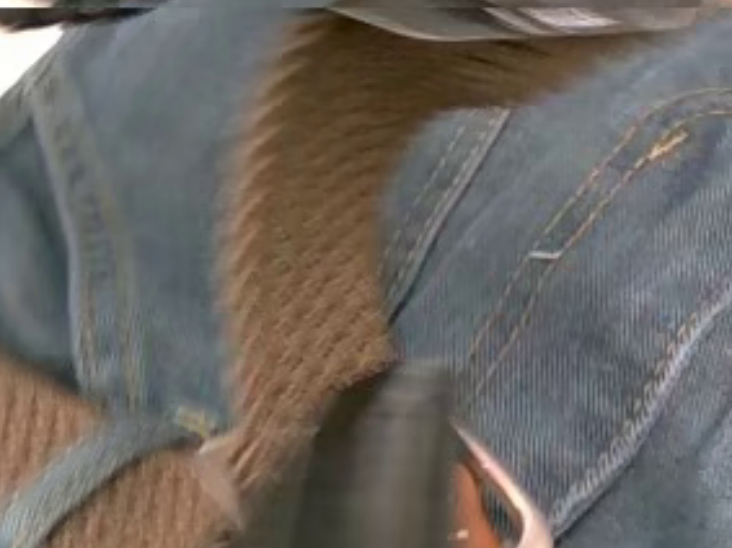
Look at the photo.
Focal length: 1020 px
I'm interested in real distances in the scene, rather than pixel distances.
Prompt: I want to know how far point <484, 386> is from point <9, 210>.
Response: 139 mm.

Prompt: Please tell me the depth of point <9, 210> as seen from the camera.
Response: 279 mm.

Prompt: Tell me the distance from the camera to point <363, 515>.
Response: 72 mm.

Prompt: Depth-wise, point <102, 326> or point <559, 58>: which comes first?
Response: Point <559, 58>.

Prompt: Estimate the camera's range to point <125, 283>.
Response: 255 mm.

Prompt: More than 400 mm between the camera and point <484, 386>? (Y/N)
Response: N.

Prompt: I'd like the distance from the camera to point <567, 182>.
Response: 233 mm.

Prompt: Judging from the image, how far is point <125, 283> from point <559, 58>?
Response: 152 mm.

